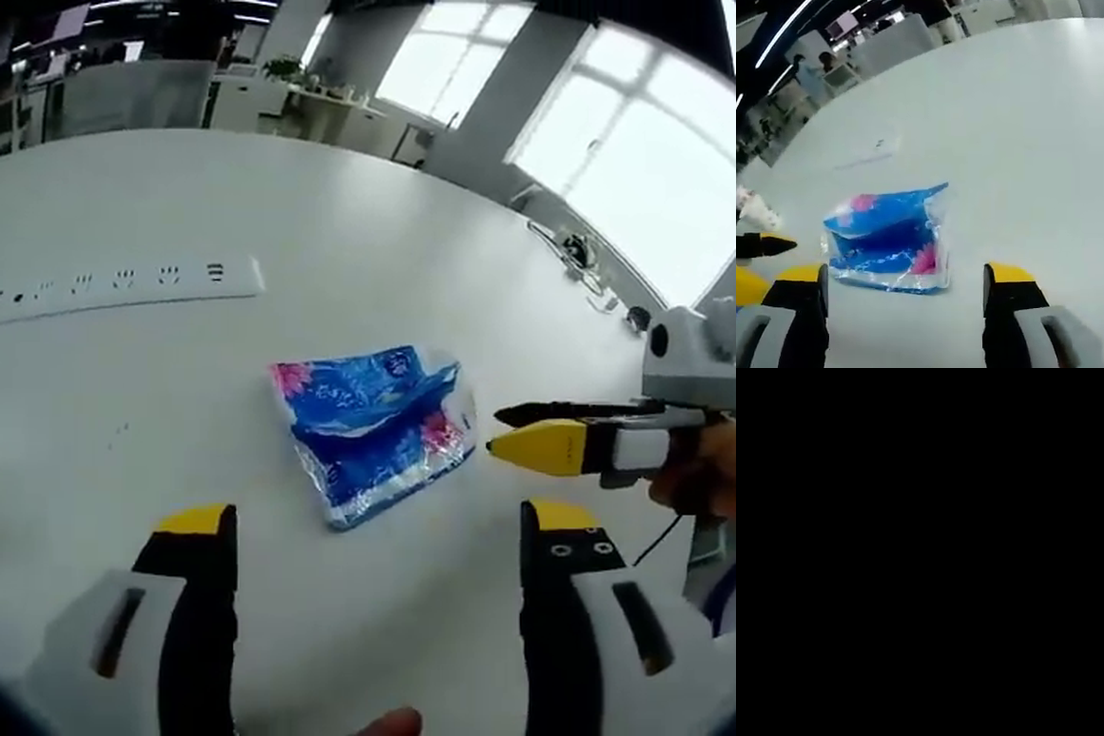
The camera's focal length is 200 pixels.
closer to camera (point column 744, row 115 vs the cup at column 752, row 207) = The cup at column 752, row 207.
the faint power strip at column 870, row 153 camera depth = 33.3 centimeters.
distance from camera to point column 846, row 47 = 281.9 centimeters.
measured distance the cup at column 752, row 207 to the faint power strip at column 870, row 153 = 25.3 centimeters.
lens-to-point column 869, row 345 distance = 12.9 centimeters.
point column 904, row 215-point column 1019, row 91 closer to camera = Point column 904, row 215.
